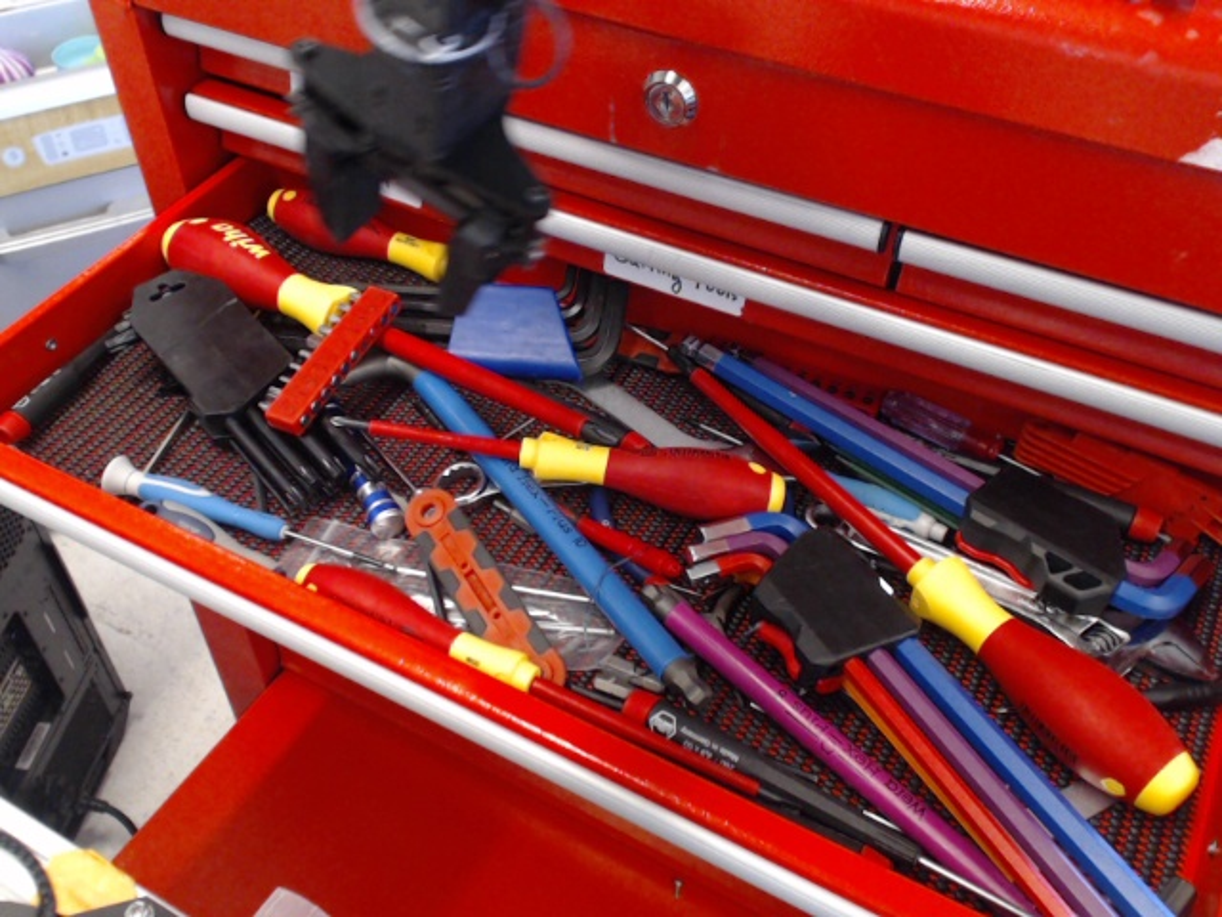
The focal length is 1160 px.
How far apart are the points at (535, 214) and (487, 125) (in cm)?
3.8
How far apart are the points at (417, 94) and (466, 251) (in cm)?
5.5
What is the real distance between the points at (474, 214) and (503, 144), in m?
0.024
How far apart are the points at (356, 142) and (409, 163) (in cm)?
3.2
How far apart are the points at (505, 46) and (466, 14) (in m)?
0.036
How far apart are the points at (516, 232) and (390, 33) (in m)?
0.078
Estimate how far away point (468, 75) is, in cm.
34.0
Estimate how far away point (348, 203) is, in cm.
41.1
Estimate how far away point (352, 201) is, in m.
0.413
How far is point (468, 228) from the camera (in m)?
0.371
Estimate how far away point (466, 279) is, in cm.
38.8
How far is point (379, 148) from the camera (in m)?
0.383
